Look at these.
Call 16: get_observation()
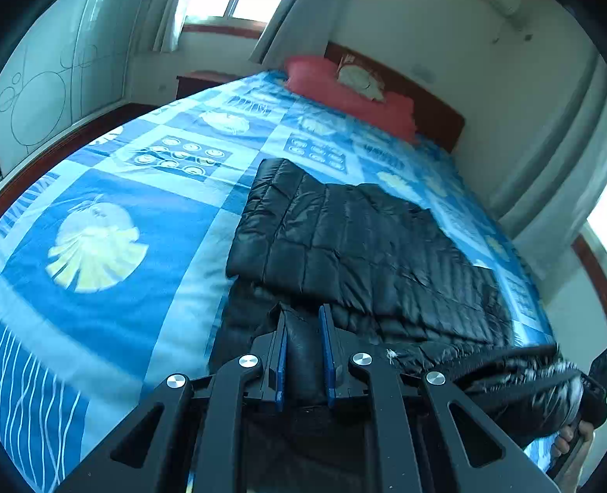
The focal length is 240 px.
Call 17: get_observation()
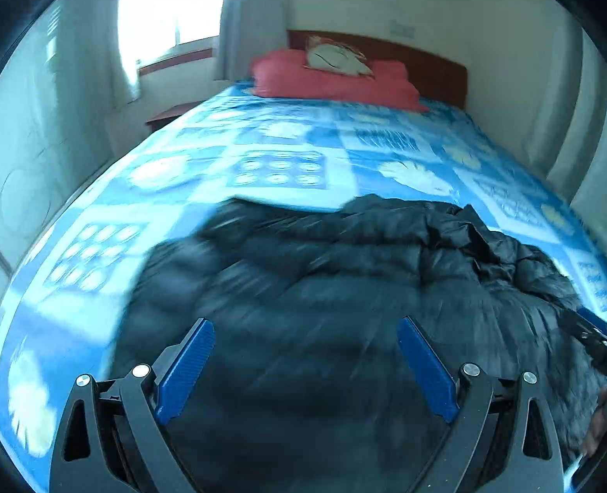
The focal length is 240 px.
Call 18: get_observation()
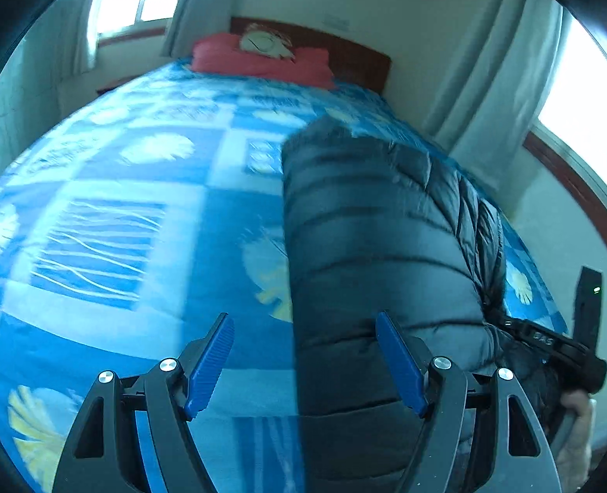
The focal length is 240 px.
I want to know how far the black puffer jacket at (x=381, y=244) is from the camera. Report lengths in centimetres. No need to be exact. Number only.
16

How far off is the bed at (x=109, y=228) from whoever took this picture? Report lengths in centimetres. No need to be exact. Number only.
20

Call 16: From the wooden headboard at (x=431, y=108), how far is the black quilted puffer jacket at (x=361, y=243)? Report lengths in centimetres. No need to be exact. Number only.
169

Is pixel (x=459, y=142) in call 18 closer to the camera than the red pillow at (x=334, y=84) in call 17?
Yes.

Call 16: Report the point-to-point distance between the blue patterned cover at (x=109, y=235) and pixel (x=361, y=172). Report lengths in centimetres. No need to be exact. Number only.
56

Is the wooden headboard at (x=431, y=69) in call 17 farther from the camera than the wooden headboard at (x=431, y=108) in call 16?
No.

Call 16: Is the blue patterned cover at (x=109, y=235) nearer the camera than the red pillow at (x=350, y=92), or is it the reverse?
blue patterned cover

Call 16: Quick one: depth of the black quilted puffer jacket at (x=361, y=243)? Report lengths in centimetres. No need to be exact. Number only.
28

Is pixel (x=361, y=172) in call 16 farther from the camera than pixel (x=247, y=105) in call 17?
No.

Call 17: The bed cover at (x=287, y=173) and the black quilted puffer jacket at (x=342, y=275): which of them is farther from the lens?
bed cover

